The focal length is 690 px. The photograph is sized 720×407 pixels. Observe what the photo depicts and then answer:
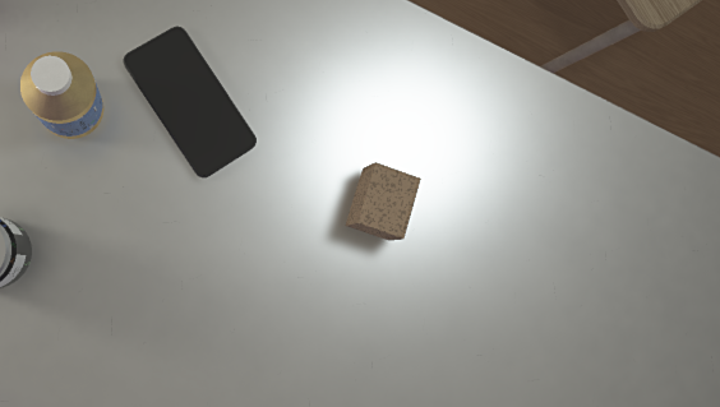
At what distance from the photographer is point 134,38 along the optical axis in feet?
2.230

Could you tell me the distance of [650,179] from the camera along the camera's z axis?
0.832m

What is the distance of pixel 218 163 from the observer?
685mm

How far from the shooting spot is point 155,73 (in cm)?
67.5

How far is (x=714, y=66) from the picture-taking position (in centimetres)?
187.8

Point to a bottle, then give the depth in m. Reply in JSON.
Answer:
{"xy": [63, 95], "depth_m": 0.551}

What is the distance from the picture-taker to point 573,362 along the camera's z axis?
78.4 cm

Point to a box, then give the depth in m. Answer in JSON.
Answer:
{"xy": [383, 202], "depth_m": 0.688}

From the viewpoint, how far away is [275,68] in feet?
2.356

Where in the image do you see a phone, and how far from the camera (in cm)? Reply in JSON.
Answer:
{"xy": [189, 101], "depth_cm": 68.2}

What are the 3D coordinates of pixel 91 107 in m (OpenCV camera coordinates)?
(-0.240, -0.085, 0.592)

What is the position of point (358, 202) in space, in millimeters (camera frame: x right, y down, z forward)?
(-3, -2, 704)

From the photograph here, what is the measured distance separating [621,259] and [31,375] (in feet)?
2.094

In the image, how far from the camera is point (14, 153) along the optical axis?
0.639 m
